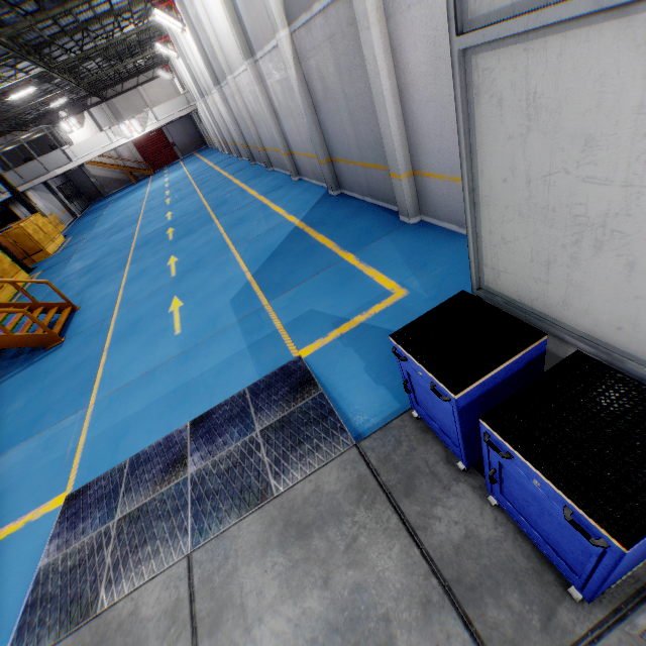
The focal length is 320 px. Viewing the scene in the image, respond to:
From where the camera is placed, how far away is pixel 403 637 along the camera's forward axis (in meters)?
2.27

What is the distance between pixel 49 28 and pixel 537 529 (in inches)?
1055

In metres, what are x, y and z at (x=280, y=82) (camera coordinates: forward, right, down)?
(9.98, -1.33, -7.44)

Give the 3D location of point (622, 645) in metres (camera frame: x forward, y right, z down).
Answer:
(1.92, 1.78, 1.92)

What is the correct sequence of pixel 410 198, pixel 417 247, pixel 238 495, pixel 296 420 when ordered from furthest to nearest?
pixel 410 198 → pixel 417 247 → pixel 296 420 → pixel 238 495

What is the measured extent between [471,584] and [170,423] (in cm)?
446

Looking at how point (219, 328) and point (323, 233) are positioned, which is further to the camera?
point (323, 233)

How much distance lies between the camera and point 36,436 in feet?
20.2

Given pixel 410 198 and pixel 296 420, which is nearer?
pixel 296 420

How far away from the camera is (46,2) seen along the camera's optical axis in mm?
14094

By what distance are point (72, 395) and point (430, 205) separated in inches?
333

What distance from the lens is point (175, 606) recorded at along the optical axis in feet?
9.64

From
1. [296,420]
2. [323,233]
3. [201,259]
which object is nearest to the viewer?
[296,420]

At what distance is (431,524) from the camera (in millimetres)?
2709

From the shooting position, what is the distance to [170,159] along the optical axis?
1623 inches

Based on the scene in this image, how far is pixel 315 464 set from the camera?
137 inches

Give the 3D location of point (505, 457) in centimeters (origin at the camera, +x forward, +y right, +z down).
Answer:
(186, 105, 77)

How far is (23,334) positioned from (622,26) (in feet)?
39.9

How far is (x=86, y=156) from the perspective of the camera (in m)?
28.7

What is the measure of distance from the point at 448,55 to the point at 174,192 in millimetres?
22746

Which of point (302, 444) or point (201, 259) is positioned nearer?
point (302, 444)

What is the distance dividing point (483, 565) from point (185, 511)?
3.07 meters

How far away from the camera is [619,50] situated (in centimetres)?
134
